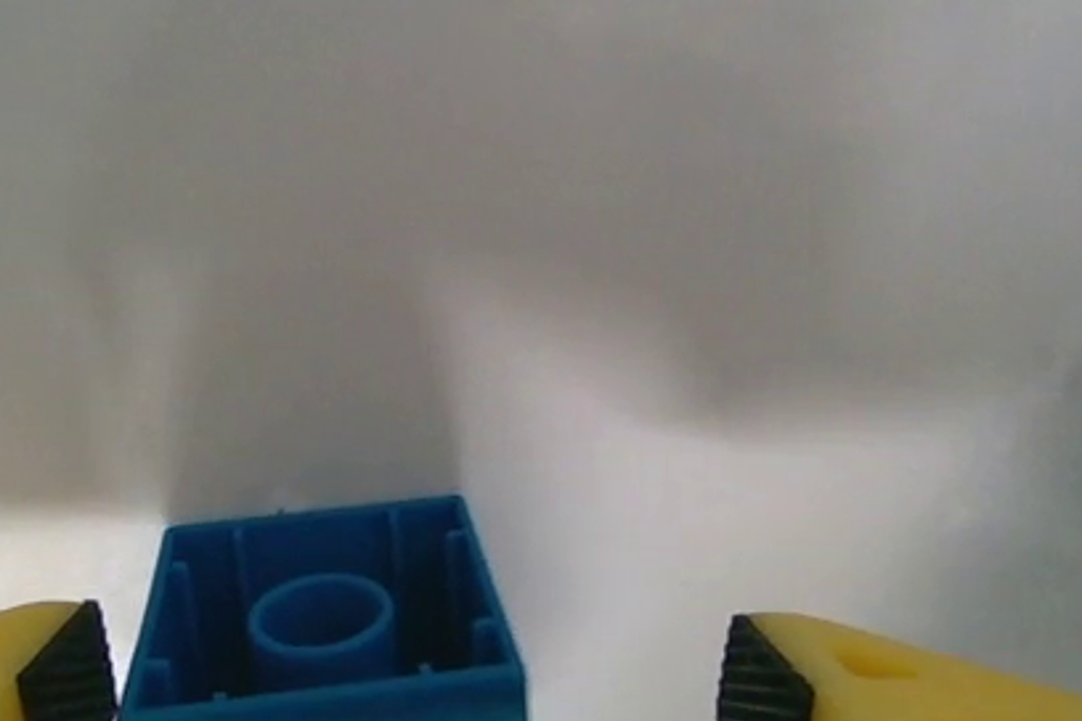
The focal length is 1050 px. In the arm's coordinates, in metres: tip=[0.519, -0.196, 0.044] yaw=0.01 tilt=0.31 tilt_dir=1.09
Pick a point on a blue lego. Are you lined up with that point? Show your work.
Blue lego: at (335, 698)
Where the gripper would land: (418, 659)
Offset right in the image ≈ -0.009 m
Offset up in the image ≈ 0.005 m (as if seen from straight overhead; perspective puts the point's pixel below the landing spot)
Image right, in the arm's axes = (cos(yaw), sin(yaw)) = (cos(0.01), sin(0.01)) = (1.000, 0.010)
Image up, in the arm's axes = (-sin(yaw), cos(yaw)) = (-0.010, 1.000)
Move = offset right × image right + offset up × image up = -0.009 × (1.000, 0.010) + 0.005 × (-0.010, 1.000) = (-0.009, 0.005) m
New position = tip + move = (0.519, -0.196) + (-0.009, 0.005) = (0.510, -0.191) m
Length of the move = √((-0.009)² + 0.005²) = 0.010 m
Lined up (within 0.02 m)? 0.010 < 0.02, so yes
